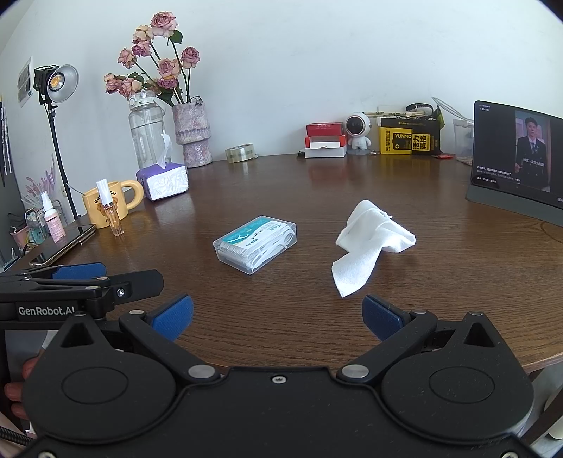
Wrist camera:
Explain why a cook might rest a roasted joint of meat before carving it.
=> Resting lets the juices settle back through the meat so that fewer run out when it is cut.
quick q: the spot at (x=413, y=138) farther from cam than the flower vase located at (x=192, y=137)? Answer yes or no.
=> No
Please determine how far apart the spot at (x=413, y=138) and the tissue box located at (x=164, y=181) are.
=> ~68.2 cm
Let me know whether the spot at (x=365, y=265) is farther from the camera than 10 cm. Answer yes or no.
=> Yes
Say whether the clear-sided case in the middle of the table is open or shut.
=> shut
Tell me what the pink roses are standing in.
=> The pink roses are standing in a pink and grey marbled vase.
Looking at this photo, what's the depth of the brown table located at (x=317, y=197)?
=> ~43.8 cm
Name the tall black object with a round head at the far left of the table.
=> a lamp
